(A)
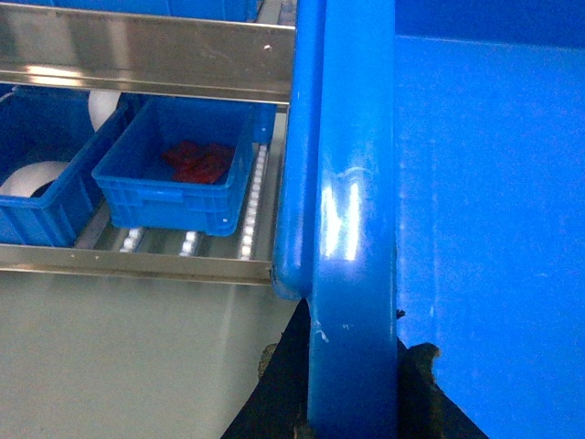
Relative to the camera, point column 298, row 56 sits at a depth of 3.2 inches.
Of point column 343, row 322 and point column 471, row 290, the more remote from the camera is point column 471, row 290.
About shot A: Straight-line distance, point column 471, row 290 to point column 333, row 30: 7.3 inches.
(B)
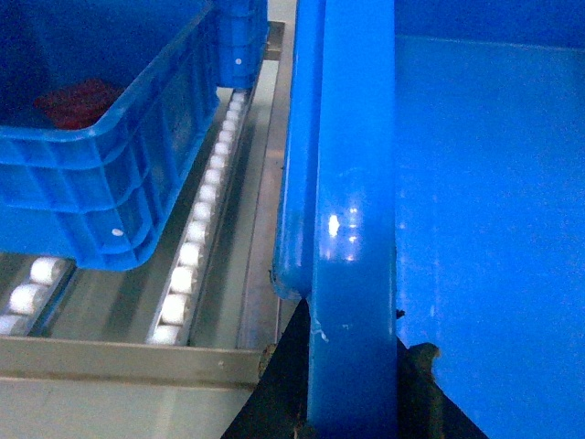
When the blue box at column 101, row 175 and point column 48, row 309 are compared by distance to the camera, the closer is the blue box at column 101, row 175.
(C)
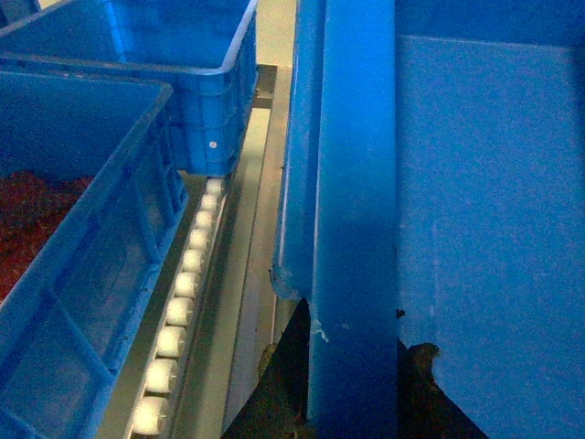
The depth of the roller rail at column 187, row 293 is 16.7 inches.
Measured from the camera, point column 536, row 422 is 7.9 inches away.
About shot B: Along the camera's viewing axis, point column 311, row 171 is 3.0 inches out.
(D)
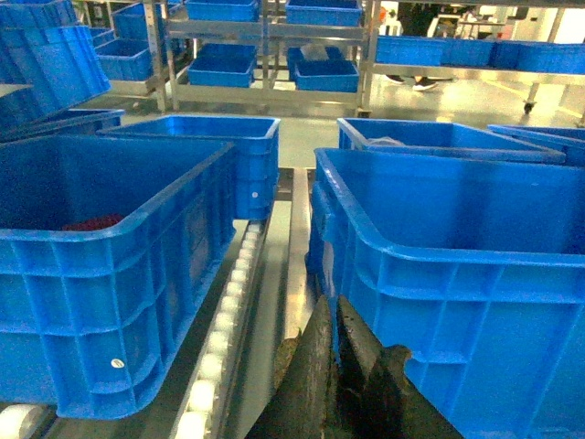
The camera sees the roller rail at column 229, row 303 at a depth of 18.4 inches.
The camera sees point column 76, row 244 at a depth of 9.0 inches.
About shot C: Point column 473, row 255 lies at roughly 9.1 inches from the camera.
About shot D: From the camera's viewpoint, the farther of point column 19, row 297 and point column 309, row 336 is point column 19, row 297.
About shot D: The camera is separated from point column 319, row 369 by 2.9 inches.
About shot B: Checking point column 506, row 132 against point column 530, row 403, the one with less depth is point column 530, row 403.
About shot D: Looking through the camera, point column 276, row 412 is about 2.5 inches away.
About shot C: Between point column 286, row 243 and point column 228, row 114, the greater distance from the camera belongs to point column 228, row 114.
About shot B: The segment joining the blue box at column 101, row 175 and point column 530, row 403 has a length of 13.6 inches.
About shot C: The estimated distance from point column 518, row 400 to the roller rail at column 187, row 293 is 13.2 inches.
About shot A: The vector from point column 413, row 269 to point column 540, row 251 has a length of 3.3 inches.
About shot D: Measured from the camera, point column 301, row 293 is 19.5 inches away.
